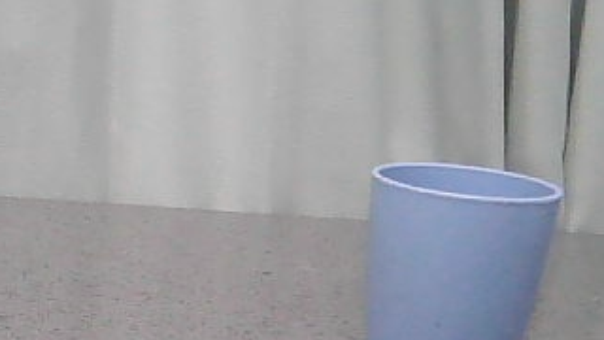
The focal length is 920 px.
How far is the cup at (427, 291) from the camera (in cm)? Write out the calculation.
Actual span ≈ 6.9 cm
Edge pixels: (367, 284), (534, 306)
Span in the image = √((534 − 367)² + (306 − 284)²) = 168 px
Distance = focal length × actual span ÷ span in the image = 920 × 6.9 ÷ 168 = 37.8 cm
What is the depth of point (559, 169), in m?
0.79
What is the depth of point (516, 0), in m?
0.75
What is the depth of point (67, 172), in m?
0.79
